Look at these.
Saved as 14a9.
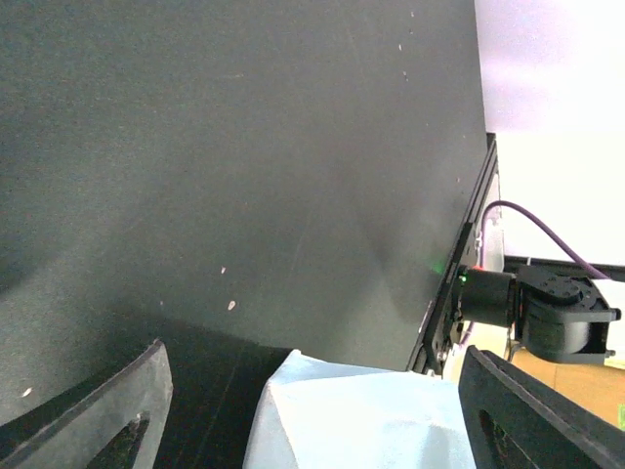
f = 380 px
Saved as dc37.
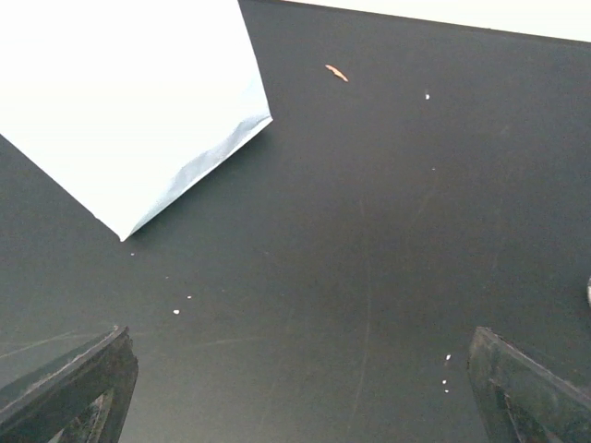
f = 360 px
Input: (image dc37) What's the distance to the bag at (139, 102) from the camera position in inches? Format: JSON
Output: {"answer_in": 11.9}
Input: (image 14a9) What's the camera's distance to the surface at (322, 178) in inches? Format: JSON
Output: {"answer_in": 8.9}
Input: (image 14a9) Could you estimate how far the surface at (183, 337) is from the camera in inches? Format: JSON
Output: {"answer_in": 6.0}
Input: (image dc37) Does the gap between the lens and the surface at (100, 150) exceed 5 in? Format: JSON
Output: {"answer": true}
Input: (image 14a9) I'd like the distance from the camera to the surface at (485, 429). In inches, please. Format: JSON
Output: {"answer_in": 3.3}
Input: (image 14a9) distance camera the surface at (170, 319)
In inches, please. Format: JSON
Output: {"answer_in": 5.8}
